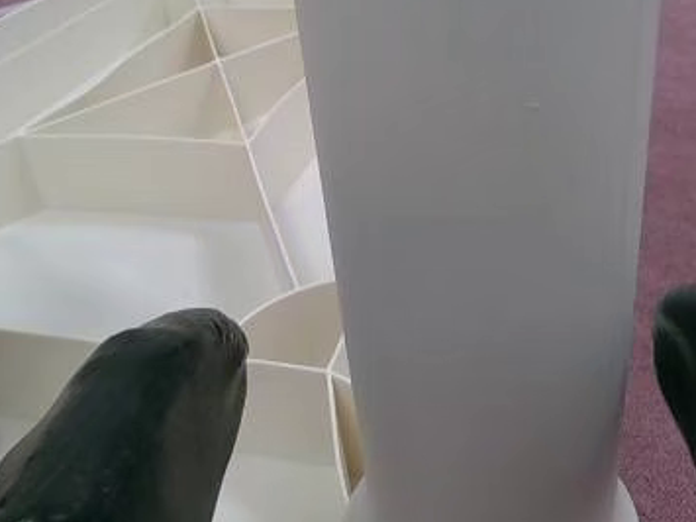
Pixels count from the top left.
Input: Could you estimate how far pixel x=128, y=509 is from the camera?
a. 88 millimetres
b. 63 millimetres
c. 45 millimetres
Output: b. 63 millimetres
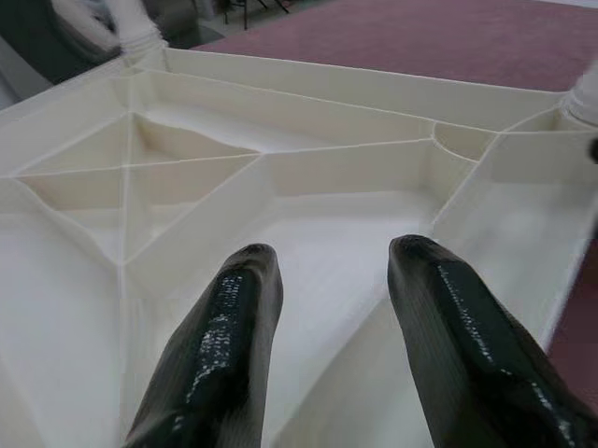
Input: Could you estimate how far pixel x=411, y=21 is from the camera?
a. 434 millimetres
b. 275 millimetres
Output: a. 434 millimetres
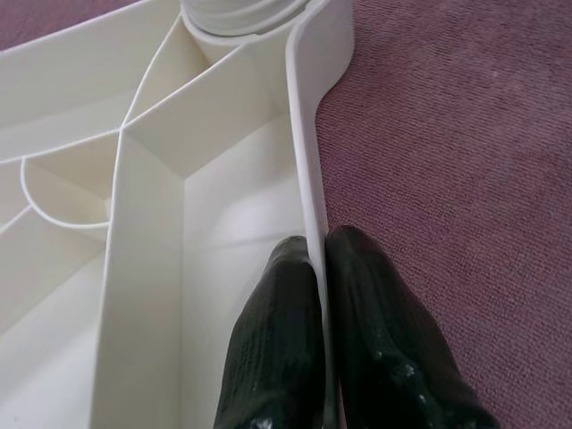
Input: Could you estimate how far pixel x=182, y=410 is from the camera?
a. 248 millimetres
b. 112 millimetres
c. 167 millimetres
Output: b. 112 millimetres
